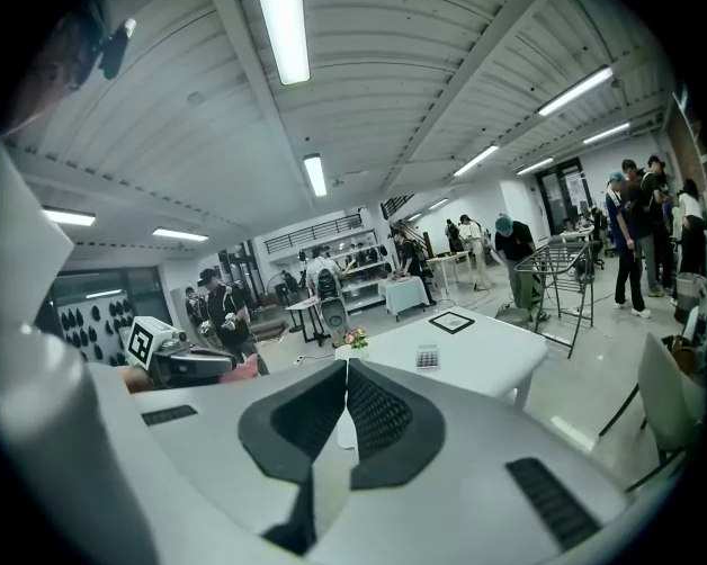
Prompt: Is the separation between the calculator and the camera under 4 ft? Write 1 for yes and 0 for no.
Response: 1

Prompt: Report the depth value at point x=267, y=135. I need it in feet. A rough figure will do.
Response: 5 ft or so.

